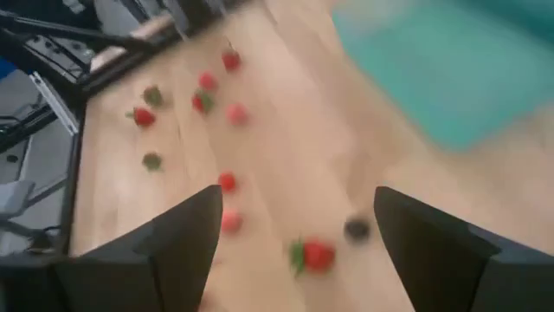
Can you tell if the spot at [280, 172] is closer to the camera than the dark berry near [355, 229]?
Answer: nope
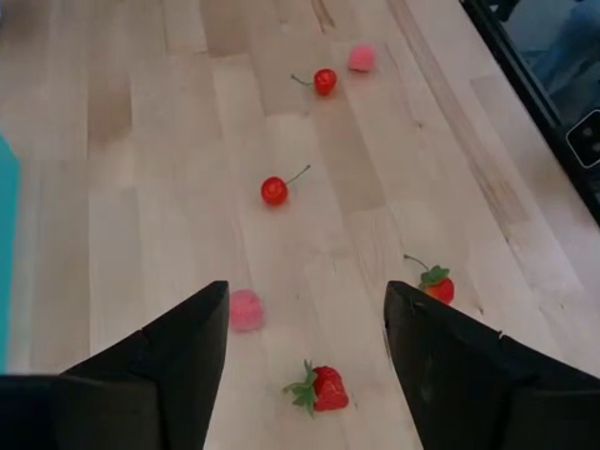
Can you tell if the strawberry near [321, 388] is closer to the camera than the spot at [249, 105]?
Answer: yep
